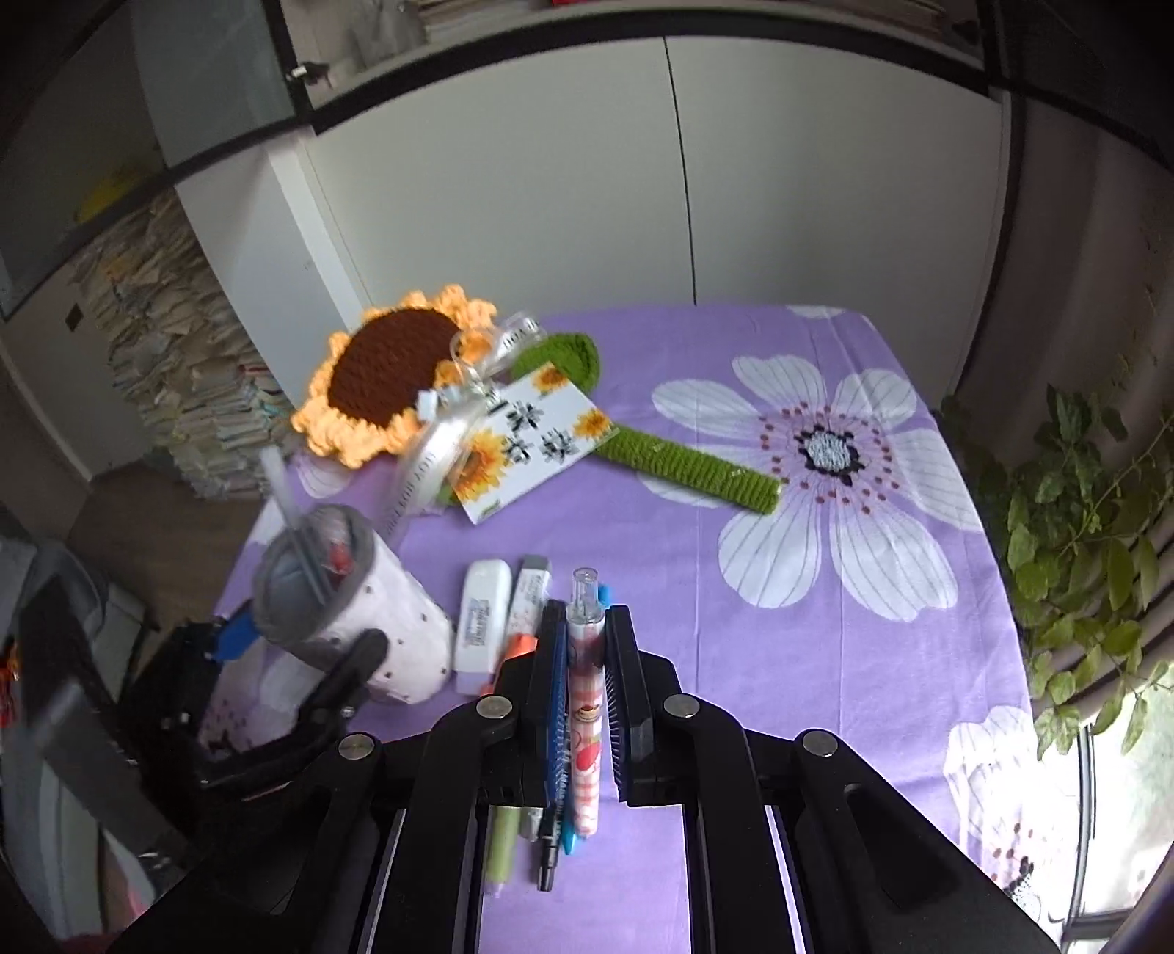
(1) Which is horizontally closer to the left edge of the image, the crocheted sunflower or the card seen at column 544, row 425?
Solution: the crocheted sunflower
(2) With pixel x increasing to the right, is the image centre's x minus the crocheted sunflower's x-coordinate negative or positive?
Solution: positive
